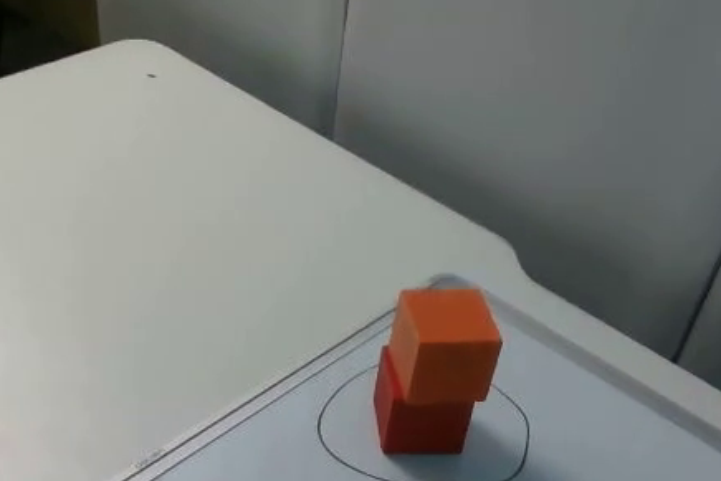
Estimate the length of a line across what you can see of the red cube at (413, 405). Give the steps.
Actual span ≈ 6.2 cm
Opposite edges: (374, 398), (469, 417)
Span in pixels = √((469 − 374)² + (417 − 398)²) = 97 px
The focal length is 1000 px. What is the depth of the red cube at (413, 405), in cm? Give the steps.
Distance from the camera = focal length × actual span / span in pixels = 1000 × 6.2 / 97 = 63.9 cm
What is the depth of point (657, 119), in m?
0.734
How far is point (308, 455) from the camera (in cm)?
62.8
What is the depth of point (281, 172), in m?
0.883
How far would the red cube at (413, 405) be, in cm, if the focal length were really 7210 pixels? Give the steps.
Distance from the camera = focal length × actual span / span in pixels = 7210 × 6.2 / 97 = 460.8 cm
